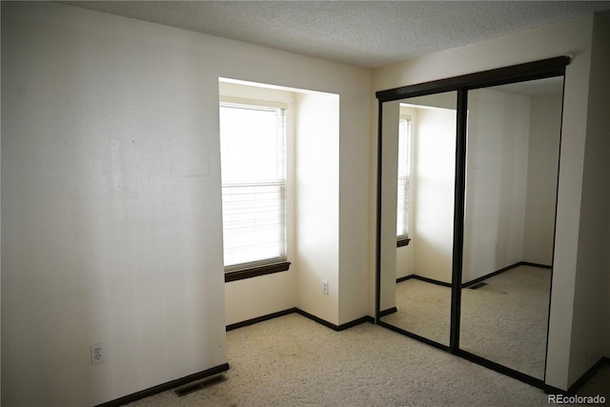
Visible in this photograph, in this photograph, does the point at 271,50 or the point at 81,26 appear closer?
the point at 81,26

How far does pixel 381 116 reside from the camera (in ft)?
12.0

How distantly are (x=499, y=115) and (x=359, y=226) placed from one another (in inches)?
58.6

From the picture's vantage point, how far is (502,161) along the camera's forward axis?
297 centimetres

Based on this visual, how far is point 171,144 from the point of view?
2627 millimetres

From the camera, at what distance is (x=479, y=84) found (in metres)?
2.95

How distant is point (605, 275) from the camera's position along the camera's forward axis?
2.95 metres

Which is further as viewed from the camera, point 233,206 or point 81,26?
point 233,206

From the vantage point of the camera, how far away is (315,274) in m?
3.88

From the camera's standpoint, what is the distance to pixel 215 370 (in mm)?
2934

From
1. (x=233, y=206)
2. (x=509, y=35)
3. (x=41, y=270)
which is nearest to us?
(x=41, y=270)

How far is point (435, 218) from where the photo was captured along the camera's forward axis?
339cm

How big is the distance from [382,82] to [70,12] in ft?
7.94

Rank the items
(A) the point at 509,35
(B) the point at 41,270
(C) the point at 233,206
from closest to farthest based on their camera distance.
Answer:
(B) the point at 41,270, (A) the point at 509,35, (C) the point at 233,206

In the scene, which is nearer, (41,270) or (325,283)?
(41,270)

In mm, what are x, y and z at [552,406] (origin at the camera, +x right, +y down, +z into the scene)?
(1519, 1247, 2488)

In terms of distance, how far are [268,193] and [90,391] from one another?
2.09 meters

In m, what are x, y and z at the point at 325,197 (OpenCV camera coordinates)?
(0.19, -0.05, 3.66)

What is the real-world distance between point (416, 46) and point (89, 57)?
2.17 m

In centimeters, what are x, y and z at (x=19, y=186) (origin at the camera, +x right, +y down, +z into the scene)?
(-151, -9, 215)

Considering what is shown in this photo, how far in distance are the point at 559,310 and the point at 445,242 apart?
939 mm

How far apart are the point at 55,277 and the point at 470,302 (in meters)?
2.85

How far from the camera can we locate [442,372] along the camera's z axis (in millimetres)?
2938
